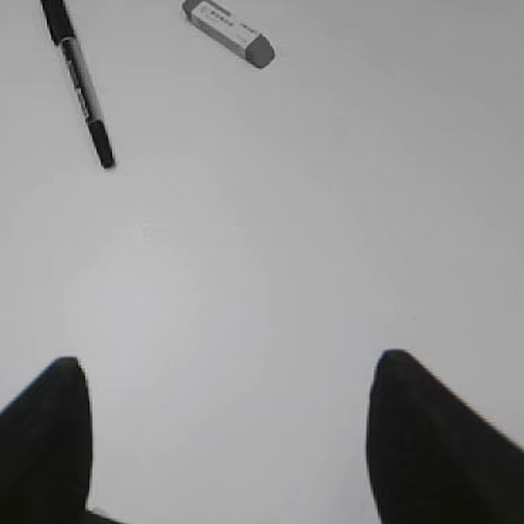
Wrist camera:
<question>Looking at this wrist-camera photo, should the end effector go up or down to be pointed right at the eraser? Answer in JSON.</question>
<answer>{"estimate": "up"}</answer>
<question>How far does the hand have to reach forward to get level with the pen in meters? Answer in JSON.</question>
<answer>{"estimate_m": 0.322}</answer>
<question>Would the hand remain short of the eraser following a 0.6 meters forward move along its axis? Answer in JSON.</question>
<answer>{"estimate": false}</answer>
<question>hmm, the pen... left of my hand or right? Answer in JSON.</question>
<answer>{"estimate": "left"}</answer>
